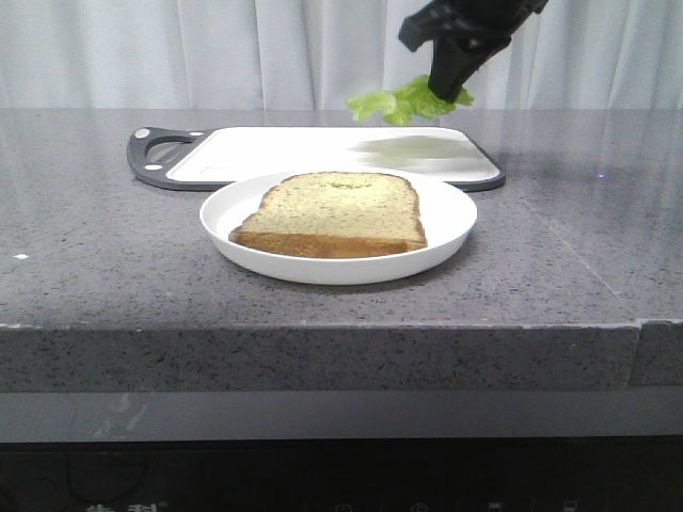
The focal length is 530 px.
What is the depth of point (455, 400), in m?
0.30
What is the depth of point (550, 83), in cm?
82.6
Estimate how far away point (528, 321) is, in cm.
26.1
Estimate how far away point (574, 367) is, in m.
0.27
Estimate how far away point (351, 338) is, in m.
0.26
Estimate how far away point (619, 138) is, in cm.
85.9
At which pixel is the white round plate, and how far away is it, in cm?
(448, 218), 37.7 cm
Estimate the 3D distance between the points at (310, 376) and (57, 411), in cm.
15.2
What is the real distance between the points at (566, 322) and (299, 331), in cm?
13.2
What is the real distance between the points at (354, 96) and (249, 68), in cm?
17.2
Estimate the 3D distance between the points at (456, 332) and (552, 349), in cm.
5.0
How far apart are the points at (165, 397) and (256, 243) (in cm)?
10.1
